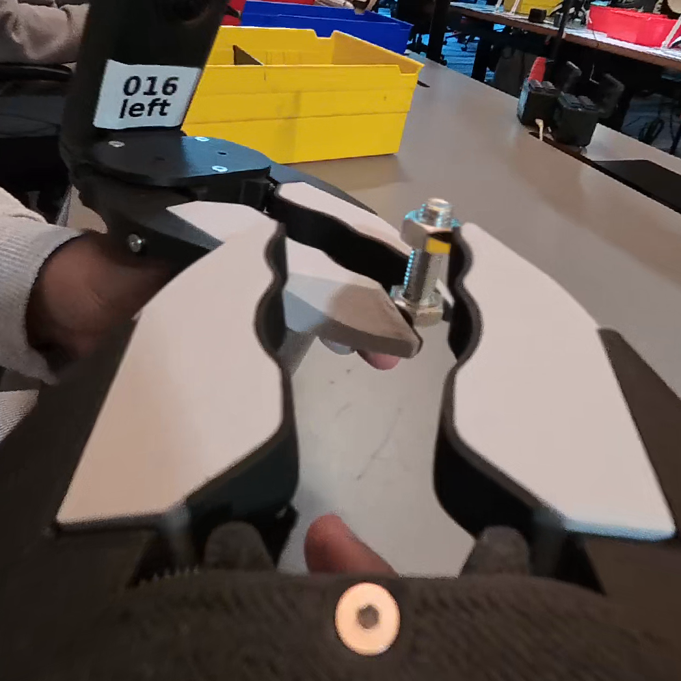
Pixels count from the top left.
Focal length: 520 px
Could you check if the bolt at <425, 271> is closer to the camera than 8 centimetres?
no
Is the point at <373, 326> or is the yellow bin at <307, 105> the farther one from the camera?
Looks like the yellow bin at <307, 105>.
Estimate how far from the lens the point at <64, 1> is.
Close to 98 centimetres.
